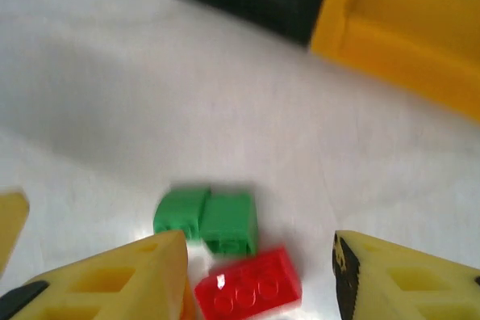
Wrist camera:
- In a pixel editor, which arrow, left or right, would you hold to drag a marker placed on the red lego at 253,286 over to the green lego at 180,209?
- left
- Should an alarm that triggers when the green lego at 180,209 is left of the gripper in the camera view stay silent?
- no
